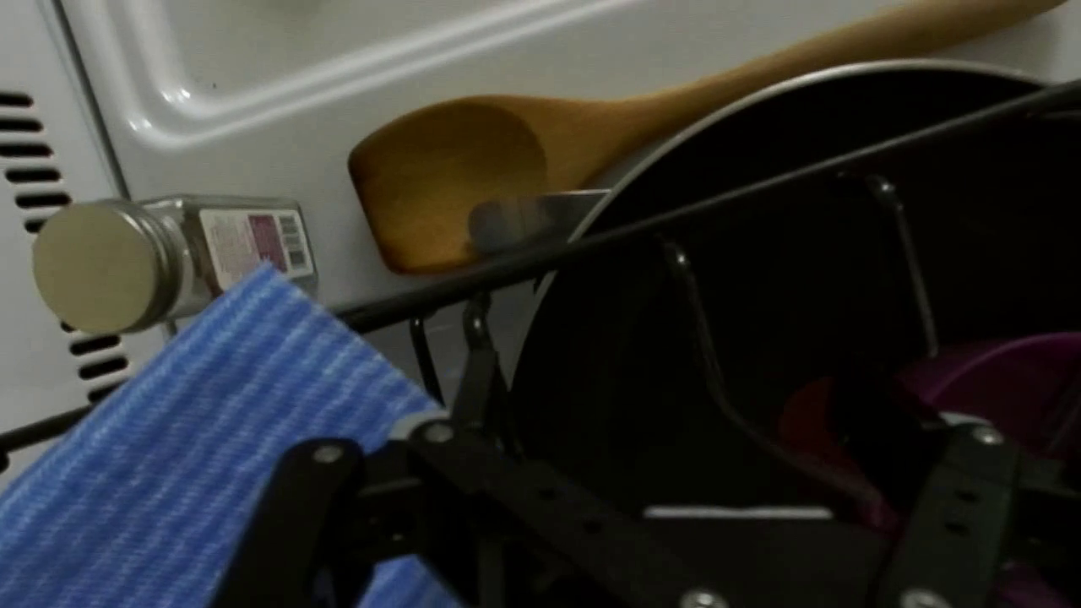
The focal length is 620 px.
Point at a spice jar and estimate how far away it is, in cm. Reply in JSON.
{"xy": [137, 260], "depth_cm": 19.5}
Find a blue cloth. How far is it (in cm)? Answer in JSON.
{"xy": [125, 509], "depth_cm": 15.0}
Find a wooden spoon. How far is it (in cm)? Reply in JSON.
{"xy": [475, 150], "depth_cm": 26.8}
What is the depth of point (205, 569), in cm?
15.5
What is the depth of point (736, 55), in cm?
26.4
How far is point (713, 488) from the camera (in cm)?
24.9
